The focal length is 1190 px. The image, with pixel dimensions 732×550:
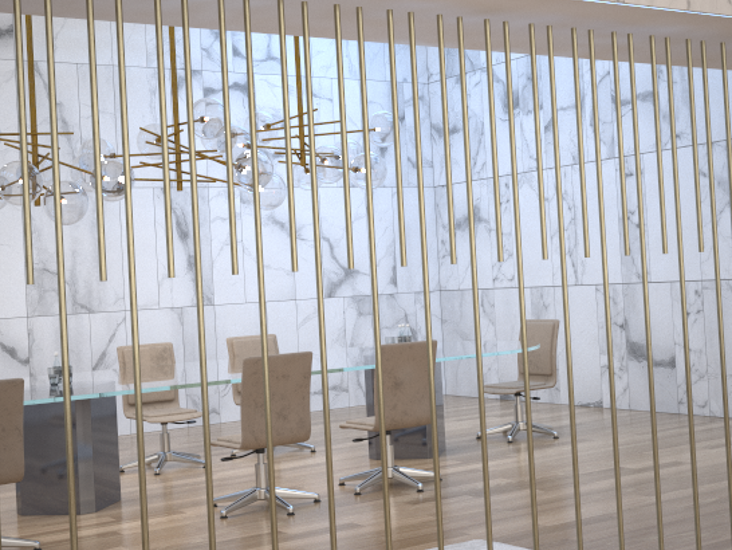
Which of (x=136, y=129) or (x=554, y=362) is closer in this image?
(x=554, y=362)

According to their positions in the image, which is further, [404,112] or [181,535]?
[404,112]

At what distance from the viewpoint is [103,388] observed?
7.52 meters

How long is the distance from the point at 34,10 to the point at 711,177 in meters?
3.09

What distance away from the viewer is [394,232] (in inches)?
549

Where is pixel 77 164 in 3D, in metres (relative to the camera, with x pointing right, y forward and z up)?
(-2.03, 8.34, 0.78)

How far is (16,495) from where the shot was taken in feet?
26.1

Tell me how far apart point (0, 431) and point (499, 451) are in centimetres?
433

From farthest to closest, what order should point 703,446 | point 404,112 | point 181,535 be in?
point 404,112 > point 703,446 > point 181,535

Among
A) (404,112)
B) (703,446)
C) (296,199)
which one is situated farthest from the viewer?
(404,112)

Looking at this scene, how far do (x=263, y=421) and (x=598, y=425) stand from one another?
14.2 ft

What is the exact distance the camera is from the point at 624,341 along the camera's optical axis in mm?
11794

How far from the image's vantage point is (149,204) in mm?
12254

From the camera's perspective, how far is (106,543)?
6.84 metres

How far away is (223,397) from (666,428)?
474 cm

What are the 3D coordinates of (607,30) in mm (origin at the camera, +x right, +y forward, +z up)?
(1104, 5397, 1117)

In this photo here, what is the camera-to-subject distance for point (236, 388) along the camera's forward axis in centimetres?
1029

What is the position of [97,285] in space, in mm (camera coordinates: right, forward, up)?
(-2691, 11919, -99)

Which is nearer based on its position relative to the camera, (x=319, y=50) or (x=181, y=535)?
(x=181, y=535)

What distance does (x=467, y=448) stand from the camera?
9776mm

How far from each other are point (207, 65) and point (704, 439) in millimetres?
6468

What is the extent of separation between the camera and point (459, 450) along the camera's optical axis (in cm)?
973

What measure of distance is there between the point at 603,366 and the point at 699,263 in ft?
5.39
